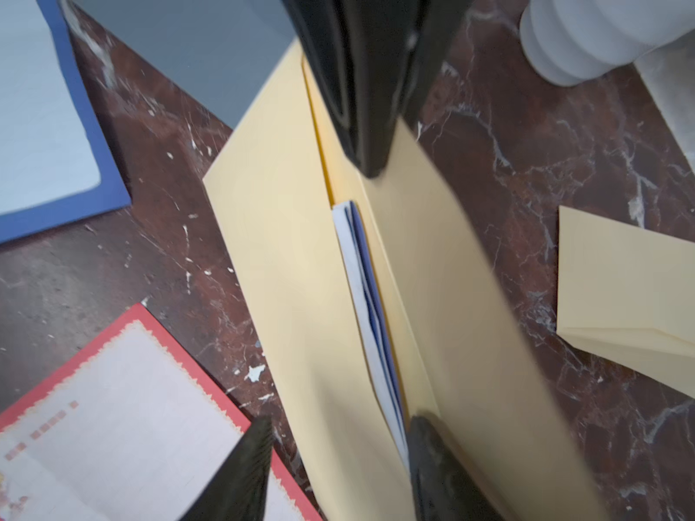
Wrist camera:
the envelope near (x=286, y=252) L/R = Left
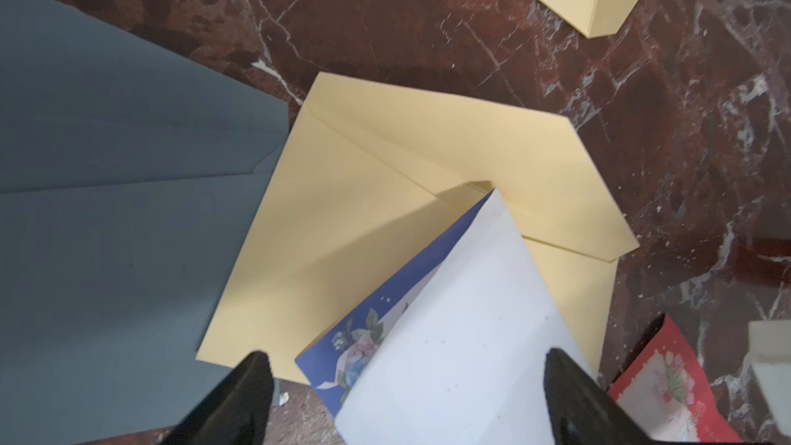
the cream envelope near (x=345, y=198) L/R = Left
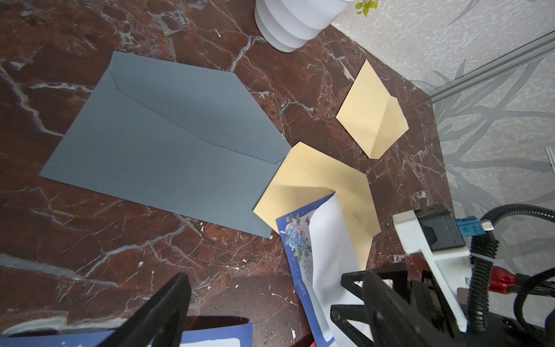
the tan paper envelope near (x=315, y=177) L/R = Right
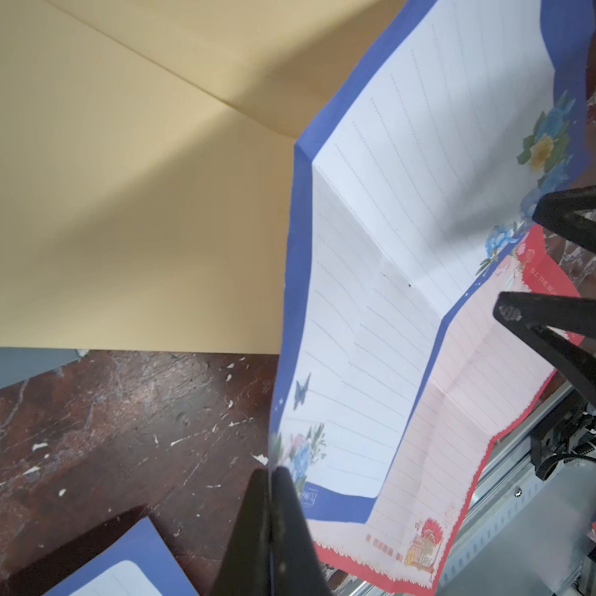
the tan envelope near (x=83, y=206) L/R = Left
